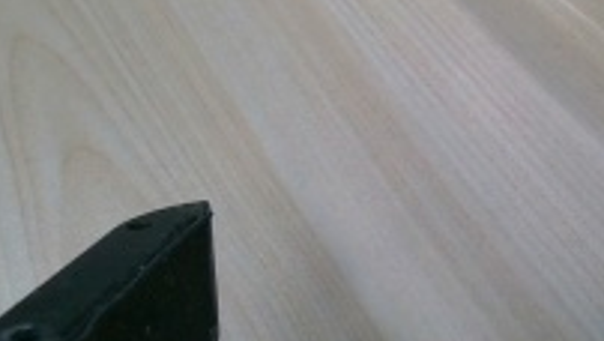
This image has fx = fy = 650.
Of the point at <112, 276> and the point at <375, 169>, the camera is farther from the point at <375, 169>.
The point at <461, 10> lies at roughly 0.158 m from the camera.
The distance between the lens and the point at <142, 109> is 0.166 m.
